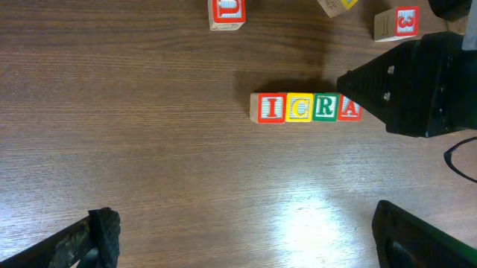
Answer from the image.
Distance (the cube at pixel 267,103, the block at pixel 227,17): 9 centimetres.
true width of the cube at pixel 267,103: 3 centimetres.
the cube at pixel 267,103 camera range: 24 centimetres.
